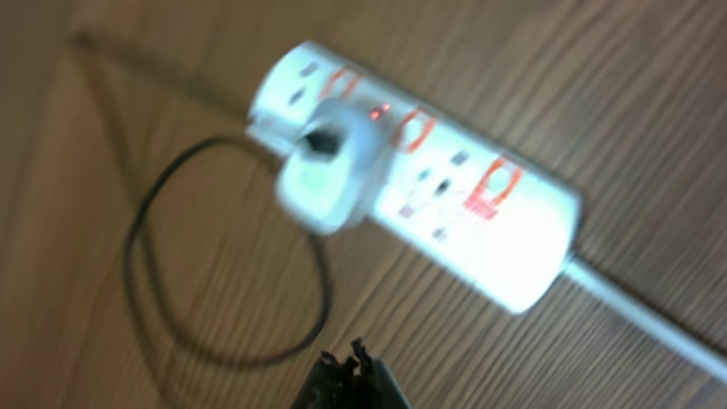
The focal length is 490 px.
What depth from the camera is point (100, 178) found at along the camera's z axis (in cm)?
43.8

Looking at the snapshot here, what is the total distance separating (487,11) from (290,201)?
15.2cm

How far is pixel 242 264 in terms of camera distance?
1.202 ft

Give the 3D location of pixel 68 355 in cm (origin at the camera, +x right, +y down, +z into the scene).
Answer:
(-29.3, 15.0, 48.1)

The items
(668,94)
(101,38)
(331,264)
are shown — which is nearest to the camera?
(668,94)

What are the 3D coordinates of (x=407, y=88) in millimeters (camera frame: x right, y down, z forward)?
(27, -70, 294)

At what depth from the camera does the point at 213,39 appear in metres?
0.364

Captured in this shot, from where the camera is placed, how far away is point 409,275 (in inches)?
11.97

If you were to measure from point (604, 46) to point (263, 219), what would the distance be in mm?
240

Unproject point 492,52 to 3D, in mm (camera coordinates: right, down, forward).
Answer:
(71, -84, 270)

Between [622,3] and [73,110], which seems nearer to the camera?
[622,3]

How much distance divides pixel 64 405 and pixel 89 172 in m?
0.243

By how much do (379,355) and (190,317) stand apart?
17.0 cm

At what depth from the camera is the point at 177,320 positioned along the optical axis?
0.404 metres

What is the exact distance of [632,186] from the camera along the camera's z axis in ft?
0.799

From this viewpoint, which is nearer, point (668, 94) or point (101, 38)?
point (668, 94)

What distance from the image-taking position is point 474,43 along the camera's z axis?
0.274 metres

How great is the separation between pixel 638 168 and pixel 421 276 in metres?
0.132

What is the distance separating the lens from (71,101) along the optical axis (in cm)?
45.1

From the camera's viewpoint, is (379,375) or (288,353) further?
(288,353)

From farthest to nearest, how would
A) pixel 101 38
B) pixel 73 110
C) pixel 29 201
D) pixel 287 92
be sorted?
1. pixel 29 201
2. pixel 73 110
3. pixel 101 38
4. pixel 287 92

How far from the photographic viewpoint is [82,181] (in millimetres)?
450

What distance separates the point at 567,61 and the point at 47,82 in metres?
0.460
